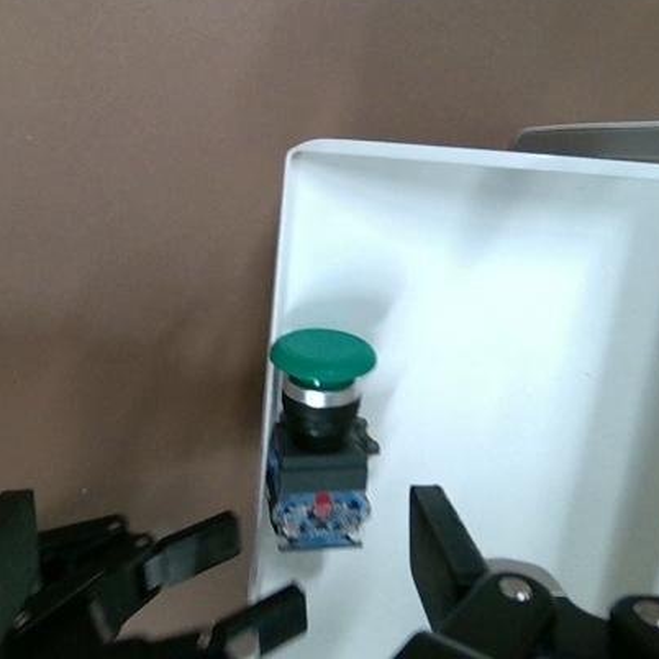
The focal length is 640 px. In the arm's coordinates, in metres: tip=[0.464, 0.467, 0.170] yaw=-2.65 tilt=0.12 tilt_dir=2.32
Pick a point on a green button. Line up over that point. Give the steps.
Green button: at (323, 359)
Spot straight below the gripper: (229, 307)
Gap right in the image ≈ 0.034 m
Gap up in the image ≈ 0.015 m, after correcting for the viewing angle (in raw pixels, the point is below the landing spot)
Image right, in the arm's axes = (cos(yaw), sin(yaw)) = (cos(-2.65), sin(-2.65)) = (-0.882, -0.472)
Image up, in the arm's axes = (-sin(yaw), cos(yaw)) = (0.472, -0.882)
Move = gap right · image right + gap up · image up = 0.034 · (-0.882, -0.472) + 0.015 · (0.472, -0.882) = (-0.023, -0.029) m
Goal = tip + move = (0.464, 0.467) + (-0.023, -0.029) = (0.441, 0.438) m
Distance to move = √((-0.023)² + (-0.029)²) = 0.037 m
Lined up before moving (within 0.02 m)? 0.037 ≥ 0.02, so no
